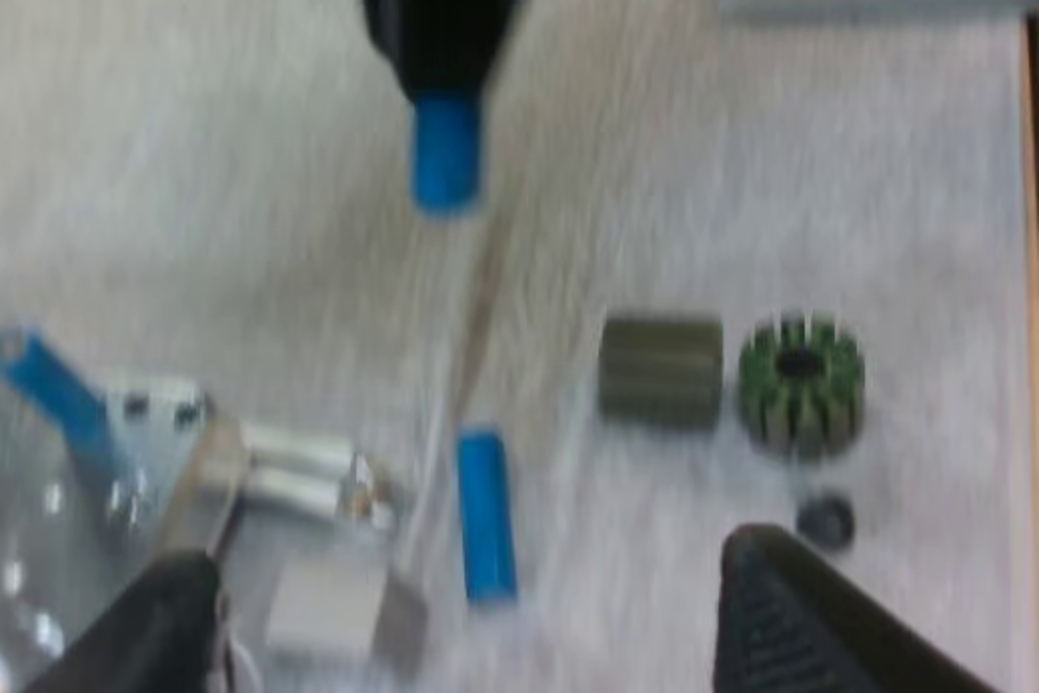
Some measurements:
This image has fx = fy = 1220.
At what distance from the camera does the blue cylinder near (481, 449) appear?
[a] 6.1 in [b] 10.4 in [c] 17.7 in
[c] 17.7 in
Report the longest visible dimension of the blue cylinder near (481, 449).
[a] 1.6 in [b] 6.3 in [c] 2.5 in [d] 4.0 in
[c] 2.5 in
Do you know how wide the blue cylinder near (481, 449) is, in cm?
1.7 cm
